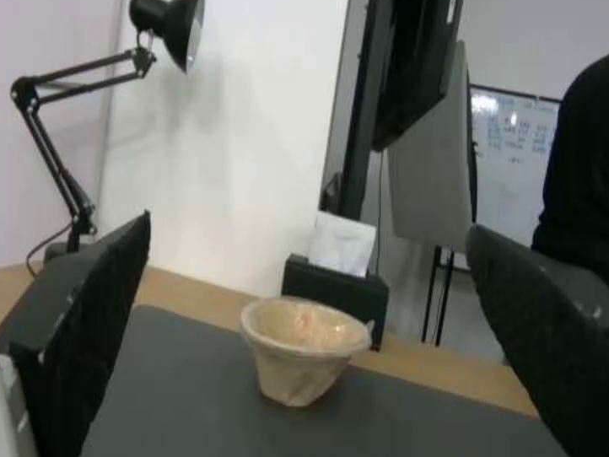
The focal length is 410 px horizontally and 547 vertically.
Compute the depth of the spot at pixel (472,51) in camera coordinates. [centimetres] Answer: 295.7cm.
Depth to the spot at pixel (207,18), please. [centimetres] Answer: 94.2cm.
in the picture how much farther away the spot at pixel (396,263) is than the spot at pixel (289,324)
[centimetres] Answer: 256.3cm.
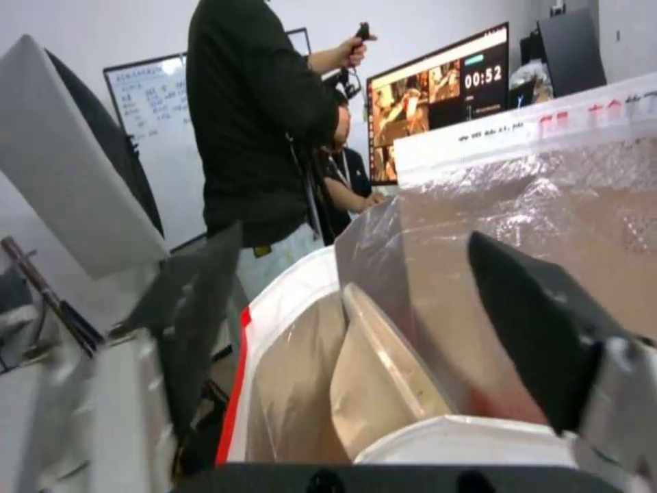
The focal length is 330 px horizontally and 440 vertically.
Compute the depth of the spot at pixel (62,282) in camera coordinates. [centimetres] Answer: 213.6cm.
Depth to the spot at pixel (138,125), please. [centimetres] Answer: 213.6cm.
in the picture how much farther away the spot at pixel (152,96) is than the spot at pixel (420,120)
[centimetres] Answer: 77.9cm.
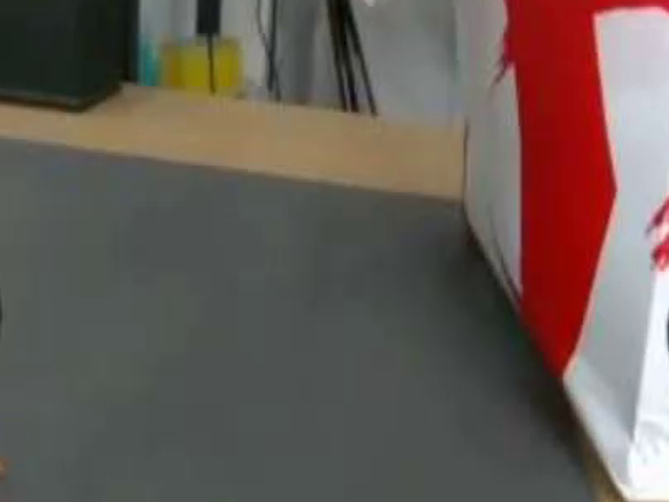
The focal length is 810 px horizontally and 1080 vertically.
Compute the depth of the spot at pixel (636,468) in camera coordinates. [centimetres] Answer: 30.2cm.
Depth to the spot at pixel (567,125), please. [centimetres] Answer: 32.2cm.
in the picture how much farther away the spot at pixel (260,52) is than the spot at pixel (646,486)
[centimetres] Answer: 174.4cm.
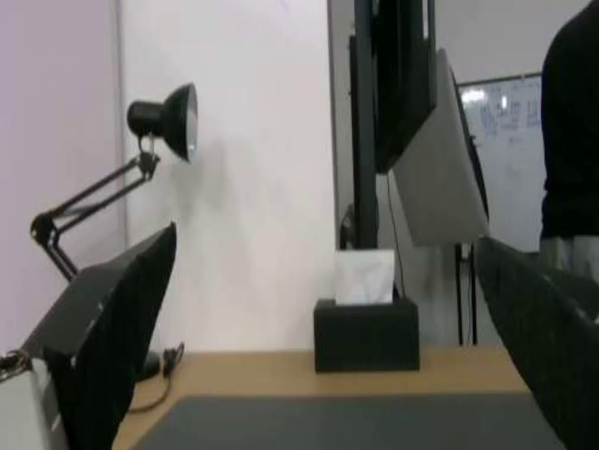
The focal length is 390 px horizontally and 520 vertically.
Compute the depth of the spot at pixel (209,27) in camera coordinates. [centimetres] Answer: 96.0cm.
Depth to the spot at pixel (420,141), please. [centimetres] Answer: 194.3cm.
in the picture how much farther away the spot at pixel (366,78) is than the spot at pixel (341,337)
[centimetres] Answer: 29.3cm.
